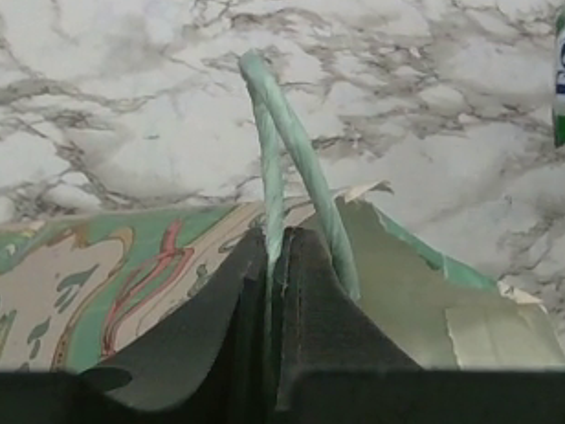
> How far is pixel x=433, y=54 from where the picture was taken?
It's about 62.8 centimeters away.
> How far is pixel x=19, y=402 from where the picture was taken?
It's about 3.4 centimeters away.
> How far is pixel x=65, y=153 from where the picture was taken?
It's about 49.8 centimeters away.
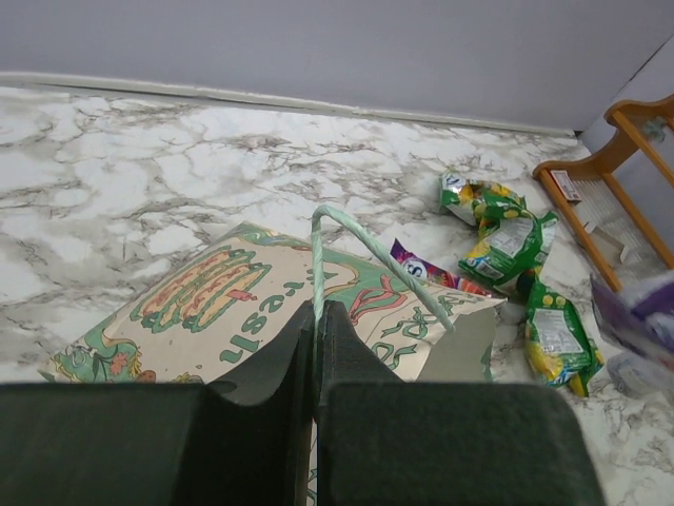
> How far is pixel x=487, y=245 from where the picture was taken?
It's about 55.2 centimeters away.
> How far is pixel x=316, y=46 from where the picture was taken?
It's about 63.1 centimeters away.
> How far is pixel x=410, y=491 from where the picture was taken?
It's about 2.9 centimeters away.
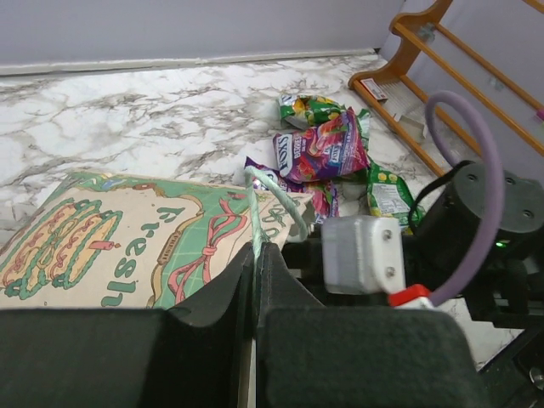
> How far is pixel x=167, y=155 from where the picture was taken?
It's about 52.4 centimeters away.
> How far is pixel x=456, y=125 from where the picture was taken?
It's about 76.0 centimeters away.
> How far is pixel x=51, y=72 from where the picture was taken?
It's about 57.2 centimeters away.
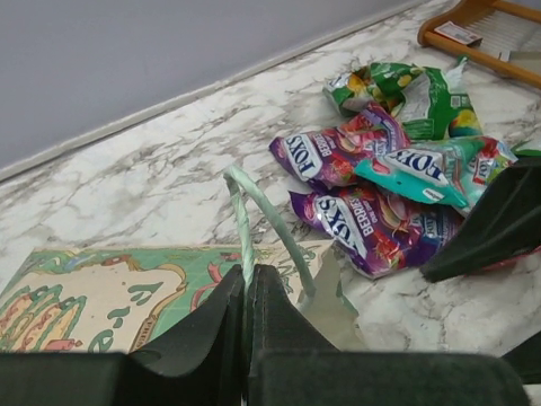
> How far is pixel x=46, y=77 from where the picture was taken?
It's about 61.8 centimeters away.
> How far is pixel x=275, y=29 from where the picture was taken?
It's about 76.9 centimeters away.
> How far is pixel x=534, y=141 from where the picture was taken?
It's about 48.2 centimeters away.
